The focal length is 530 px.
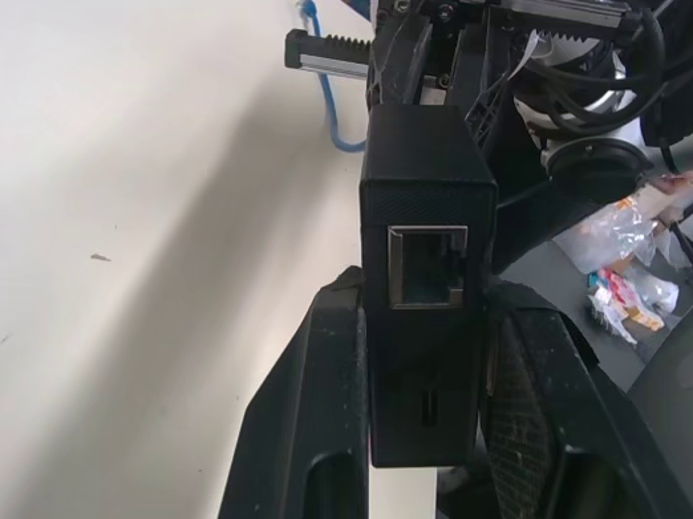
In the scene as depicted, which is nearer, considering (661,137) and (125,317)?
(125,317)

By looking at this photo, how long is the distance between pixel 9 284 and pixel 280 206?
0.145 meters

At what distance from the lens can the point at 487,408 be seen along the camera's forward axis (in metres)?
0.086

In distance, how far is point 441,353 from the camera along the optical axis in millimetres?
86

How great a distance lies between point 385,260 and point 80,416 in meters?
0.143

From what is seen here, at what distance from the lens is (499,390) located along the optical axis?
7.8cm

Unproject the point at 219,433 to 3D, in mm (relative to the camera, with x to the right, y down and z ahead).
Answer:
(-48, 66, 203)

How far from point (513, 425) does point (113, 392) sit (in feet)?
0.520

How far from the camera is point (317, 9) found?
534mm

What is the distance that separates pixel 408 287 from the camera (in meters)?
0.083

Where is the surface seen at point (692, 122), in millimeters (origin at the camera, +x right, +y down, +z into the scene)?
(207, -82, 297)

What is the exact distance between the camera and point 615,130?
0.304 metres

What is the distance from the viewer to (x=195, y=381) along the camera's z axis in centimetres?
20.9

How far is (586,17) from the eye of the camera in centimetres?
15.8

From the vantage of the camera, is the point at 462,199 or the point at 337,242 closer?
the point at 462,199

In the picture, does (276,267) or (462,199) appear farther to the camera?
(276,267)

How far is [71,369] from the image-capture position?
0.184m

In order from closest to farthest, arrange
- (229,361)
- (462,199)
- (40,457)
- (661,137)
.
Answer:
(462,199), (40,457), (229,361), (661,137)

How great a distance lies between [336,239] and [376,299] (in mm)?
229

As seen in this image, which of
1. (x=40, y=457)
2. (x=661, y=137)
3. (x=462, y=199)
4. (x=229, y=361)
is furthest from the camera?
(x=661, y=137)

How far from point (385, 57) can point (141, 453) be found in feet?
0.499

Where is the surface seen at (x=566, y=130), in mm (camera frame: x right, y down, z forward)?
(132, -78, 306)

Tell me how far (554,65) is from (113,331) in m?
0.257
